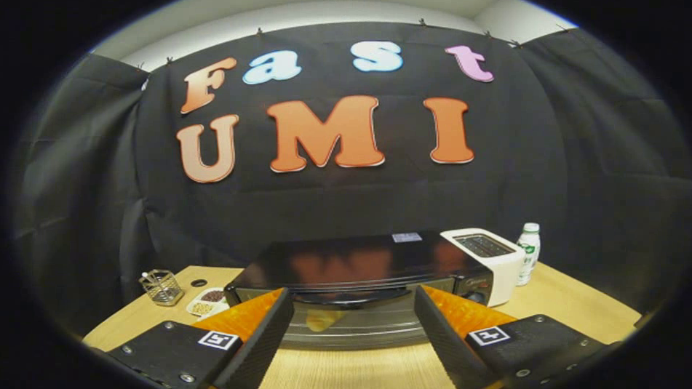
What's the depth to the small dish located at (207,302)?
Close to 47 cm.
Not the pixel distance, the real one: how far is the bottle located at (531,249) from the wooden table located at (346,382)?
About 47 cm apart.
Camera-to-wooden table located at (346,382) range?
Estimated at 23 cm.
